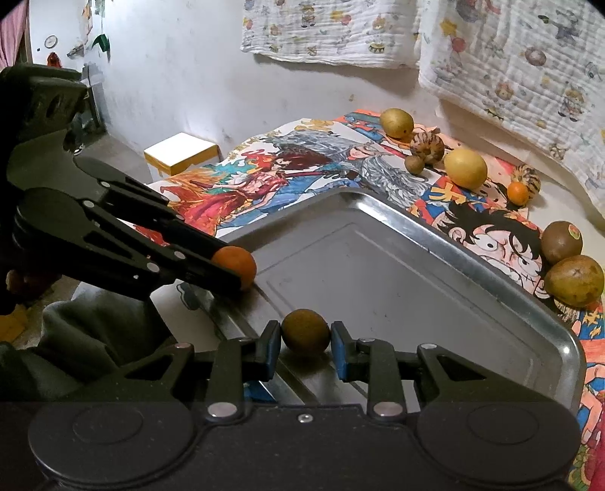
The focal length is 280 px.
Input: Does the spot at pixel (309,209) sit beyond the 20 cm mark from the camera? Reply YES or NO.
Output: YES
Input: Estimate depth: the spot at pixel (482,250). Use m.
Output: 0.251
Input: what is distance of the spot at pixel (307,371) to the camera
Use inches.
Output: 6.6
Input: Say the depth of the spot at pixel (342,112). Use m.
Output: 0.587
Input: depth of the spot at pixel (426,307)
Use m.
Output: 0.203
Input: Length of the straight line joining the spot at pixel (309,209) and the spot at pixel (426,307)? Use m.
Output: 0.143
